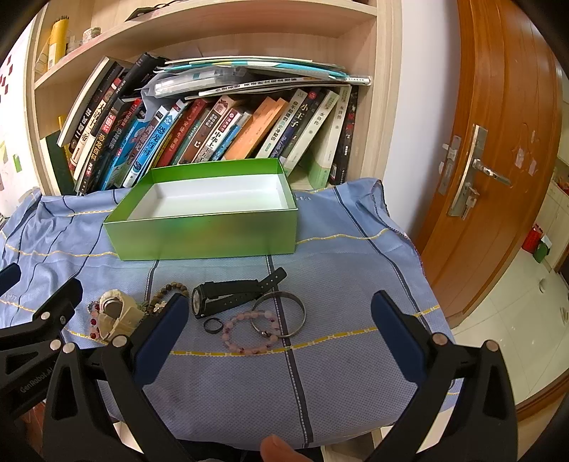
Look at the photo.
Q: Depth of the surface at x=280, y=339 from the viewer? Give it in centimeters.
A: Approximately 20.8cm.
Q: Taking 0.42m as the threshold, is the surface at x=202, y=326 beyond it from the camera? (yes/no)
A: no
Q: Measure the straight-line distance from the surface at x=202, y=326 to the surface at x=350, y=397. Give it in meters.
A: About 0.170m.
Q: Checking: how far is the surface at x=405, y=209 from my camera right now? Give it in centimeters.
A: The camera is 52.0cm from the surface at x=405, y=209.
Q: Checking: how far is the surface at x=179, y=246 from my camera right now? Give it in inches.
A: 10.9in, roughly.
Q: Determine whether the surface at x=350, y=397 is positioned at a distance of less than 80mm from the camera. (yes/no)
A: no
